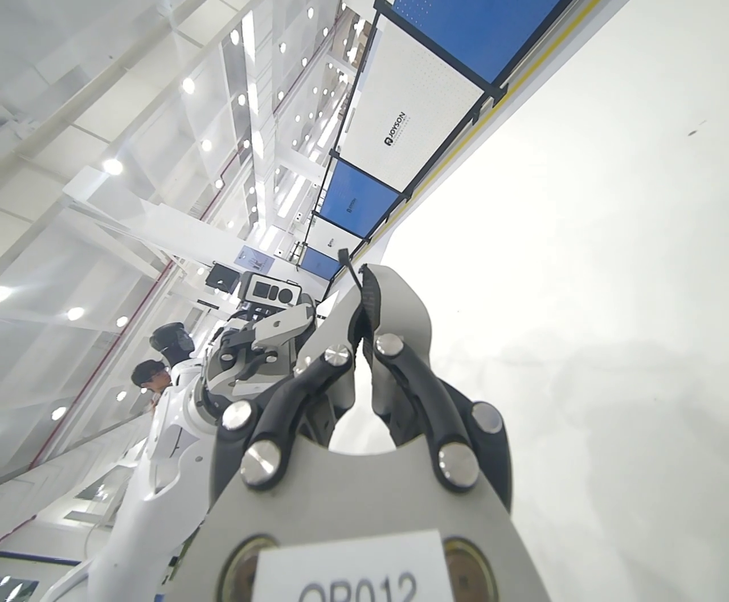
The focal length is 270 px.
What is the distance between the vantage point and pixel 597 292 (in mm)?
164

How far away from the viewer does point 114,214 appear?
14.745 feet

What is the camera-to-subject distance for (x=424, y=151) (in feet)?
8.473

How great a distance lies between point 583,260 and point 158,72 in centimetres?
740.2

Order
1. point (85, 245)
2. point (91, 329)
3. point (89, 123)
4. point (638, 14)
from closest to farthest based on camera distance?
point (638, 14), point (89, 123), point (85, 245), point (91, 329)

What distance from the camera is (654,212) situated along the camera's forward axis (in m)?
0.154

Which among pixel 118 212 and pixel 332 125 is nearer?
pixel 118 212

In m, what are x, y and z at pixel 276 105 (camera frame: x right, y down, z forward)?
(-2.449, -4.881, 6.811)

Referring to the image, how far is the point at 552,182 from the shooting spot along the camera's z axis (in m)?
0.241

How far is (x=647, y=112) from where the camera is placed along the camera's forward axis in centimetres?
18.4

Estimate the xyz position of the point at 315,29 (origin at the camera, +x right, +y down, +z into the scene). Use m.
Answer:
(-1.437, -6.957, 6.886)

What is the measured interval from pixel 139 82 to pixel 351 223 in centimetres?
496.0

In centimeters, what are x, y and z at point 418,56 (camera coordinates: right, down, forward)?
(37.7, -173.7, 192.7)

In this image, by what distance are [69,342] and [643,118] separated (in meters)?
8.488

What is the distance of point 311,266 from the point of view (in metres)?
5.547

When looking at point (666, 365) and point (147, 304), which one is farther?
point (147, 304)

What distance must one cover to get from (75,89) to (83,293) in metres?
3.784

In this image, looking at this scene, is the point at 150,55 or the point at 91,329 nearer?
the point at 150,55

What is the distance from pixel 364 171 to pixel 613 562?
328.5 centimetres

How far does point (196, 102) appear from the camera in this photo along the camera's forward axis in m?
5.535

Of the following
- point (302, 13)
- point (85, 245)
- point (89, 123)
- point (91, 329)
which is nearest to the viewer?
point (89, 123)

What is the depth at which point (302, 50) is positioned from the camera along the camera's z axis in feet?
22.397

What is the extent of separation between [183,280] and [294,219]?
10.422 feet
